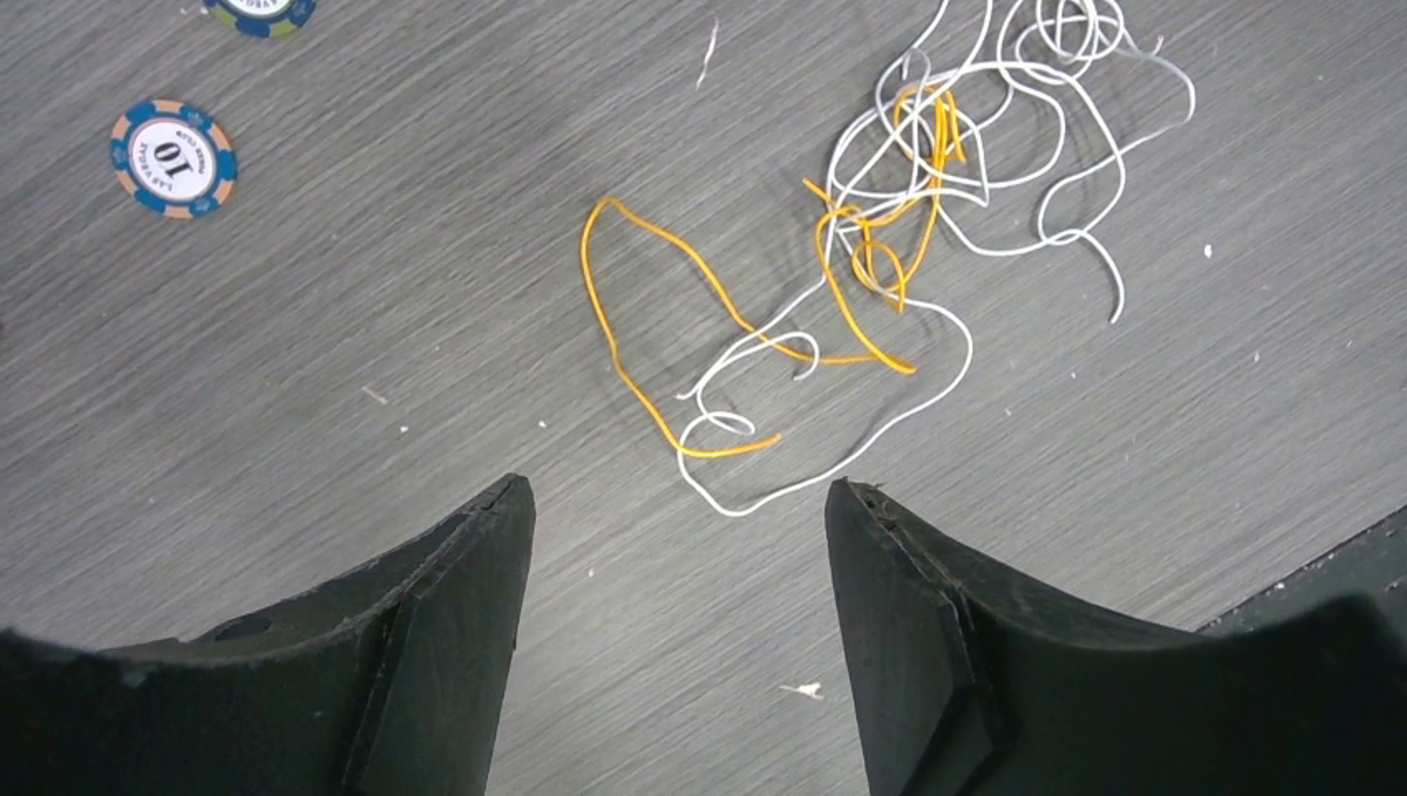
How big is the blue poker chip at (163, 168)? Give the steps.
Physical span ~ 4.0 cm
Opposite edges: (135, 197), (212, 120)
Span in pixels = sqrt((212 - 135)**2 + (197 - 120)**2) = 109 px
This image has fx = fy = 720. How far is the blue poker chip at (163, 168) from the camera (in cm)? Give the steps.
Depth = focal length * physical span / span in pixels = 720 * 4.0 / 109 = 26.4 cm
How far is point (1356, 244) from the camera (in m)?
0.332
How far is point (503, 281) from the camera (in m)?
0.284
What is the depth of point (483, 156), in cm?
27.0
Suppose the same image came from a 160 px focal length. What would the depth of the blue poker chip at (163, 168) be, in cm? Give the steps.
Depth = focal length * physical span / span in pixels = 160 * 4.0 / 109 = 5.9 cm
